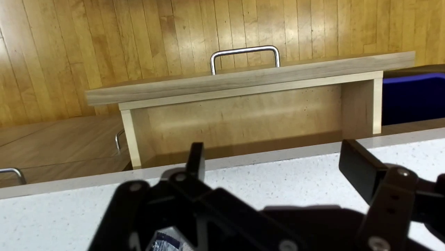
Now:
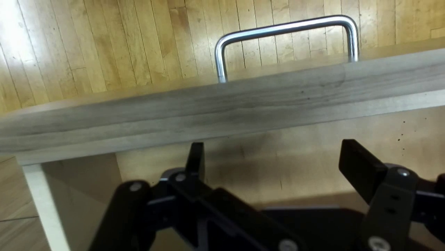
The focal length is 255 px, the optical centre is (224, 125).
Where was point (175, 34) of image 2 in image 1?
[163, 38]
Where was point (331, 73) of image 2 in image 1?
[259, 72]
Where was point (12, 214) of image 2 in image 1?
[67, 160]
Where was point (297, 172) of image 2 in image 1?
[251, 127]
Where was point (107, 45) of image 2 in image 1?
[103, 44]
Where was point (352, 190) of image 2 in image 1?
[281, 138]
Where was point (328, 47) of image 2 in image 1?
[287, 55]
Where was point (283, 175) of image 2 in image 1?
[244, 129]
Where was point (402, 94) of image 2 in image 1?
[286, 81]
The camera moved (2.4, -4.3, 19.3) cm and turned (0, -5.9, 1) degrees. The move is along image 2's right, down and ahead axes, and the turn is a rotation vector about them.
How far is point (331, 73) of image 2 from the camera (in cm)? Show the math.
In image 1: (259, 72)
Lens distortion: small
Corrected for the turn = (259, 72) rotated by (0, 5.9, -1) degrees = (285, 70)
Disparity in x = 285 − 331 = -46 px
Pixels from centre = 285 − 224 = 61 px
Depth = (focal length × move right − pixels from centre × move ahead) ÷ disparity = (255 × 2.4 − 61 × 19.3) ÷ (-46) = (612 − 1177.3) ÷ (-46) = -565.3 ÷ (-46) = 12.3 cm
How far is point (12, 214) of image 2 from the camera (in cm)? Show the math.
In image 1: (67, 160)
Lens distortion: small
Corrected for the turn = (67, 160) rotated by (0, 5.9, -1) degrees = (102, 160)
Disparity in x = 102 − 12 = 90 px
Pixels from centre = 102 − 224 = -122 px
Depth = (focal length × move right − pixels from centre × move ahead) ÷ disparity = (255 × 2.4 − (-122) × 19.3) ÷ 90 = (612 − (-2354.6)) ÷ 90 = 2966.6 ÷ 90 = 33.0 cm
